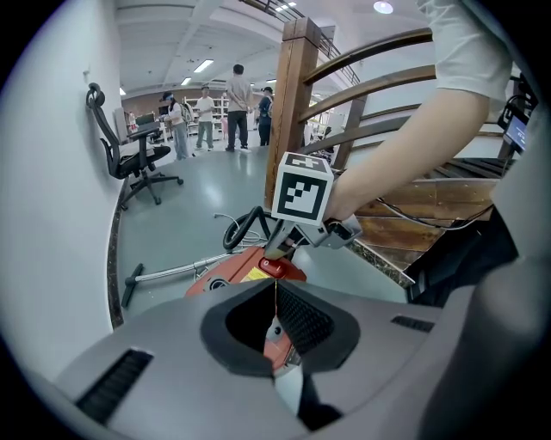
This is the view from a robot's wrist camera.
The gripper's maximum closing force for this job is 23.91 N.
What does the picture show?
A wide-angle view from a gripper shows a red machine on the floor, a person's arm next to a marker cube, and people standing in a room behind.
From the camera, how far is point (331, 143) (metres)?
0.574
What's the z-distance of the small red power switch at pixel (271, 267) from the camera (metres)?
0.256
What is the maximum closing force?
The maximum closing force is 23.91 N.
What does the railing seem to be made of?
Brown wood
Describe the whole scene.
A gripper's dark jaws point toward a red and black machine with a hose on a grey-green floor, and a person's arm reaches in beside a cube with a black and white marker. A black office chair stands by the white wall on the left, and wooden railings are on the right. Several people are standing in the bright room in the background.
